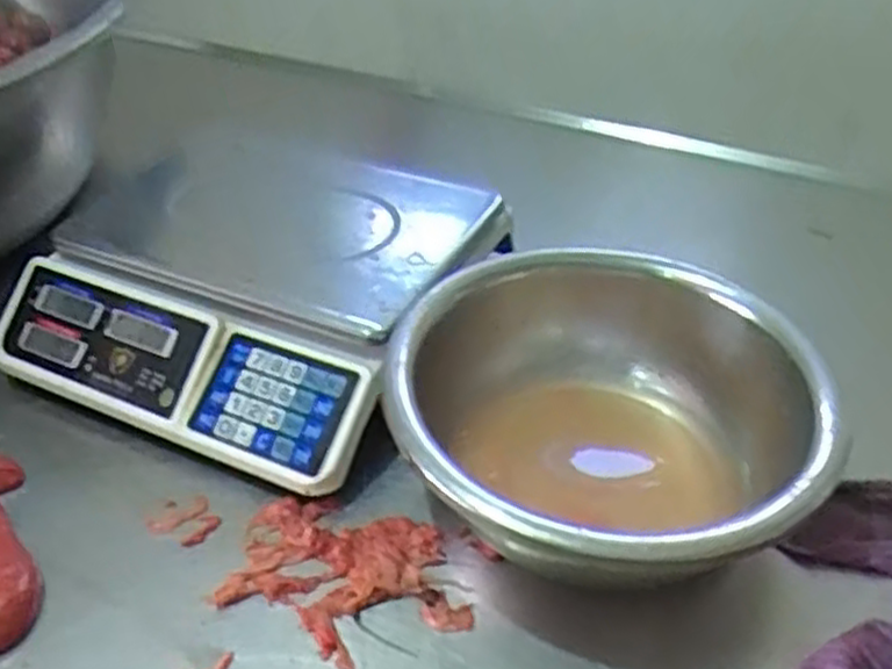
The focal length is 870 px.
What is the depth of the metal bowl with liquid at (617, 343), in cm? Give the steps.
Opposite edges: (385, 415), (843, 418)
Actual size ~ 31.0 cm
Size in pixels = sqrt((843 - 385)**2 + (418 - 415)**2) = 458 px
Distance = focal length * actual size / size in pixels = 870 * 31.0 / 458 = 58.9 cm
